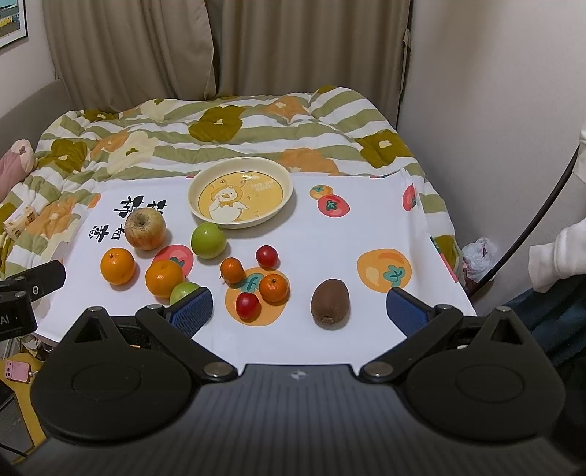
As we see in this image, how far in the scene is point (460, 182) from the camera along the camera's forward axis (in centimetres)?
93.4

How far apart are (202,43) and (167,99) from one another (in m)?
0.384

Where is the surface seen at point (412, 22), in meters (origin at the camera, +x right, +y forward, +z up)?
(0.612, 1.047, 1.074)

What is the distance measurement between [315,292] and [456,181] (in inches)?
35.90

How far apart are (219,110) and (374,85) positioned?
0.884 metres

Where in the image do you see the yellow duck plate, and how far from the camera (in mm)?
(198, 183), 509 mm

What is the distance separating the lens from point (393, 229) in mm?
461

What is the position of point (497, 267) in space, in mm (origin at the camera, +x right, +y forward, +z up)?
(482, 517, -100)

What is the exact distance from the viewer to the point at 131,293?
0.359m

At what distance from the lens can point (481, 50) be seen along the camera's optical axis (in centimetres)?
64.1

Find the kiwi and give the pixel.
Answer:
(330, 301)

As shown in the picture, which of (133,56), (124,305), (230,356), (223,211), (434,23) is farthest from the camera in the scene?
(133,56)

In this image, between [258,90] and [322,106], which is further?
[258,90]

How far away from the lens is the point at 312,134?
38.59 inches

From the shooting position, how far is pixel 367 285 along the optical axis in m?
0.384

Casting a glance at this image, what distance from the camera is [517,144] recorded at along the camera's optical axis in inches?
23.14

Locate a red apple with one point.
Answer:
(145, 229)

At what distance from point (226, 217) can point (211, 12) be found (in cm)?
120.3

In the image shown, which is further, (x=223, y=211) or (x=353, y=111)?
(x=353, y=111)

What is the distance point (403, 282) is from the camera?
385 millimetres
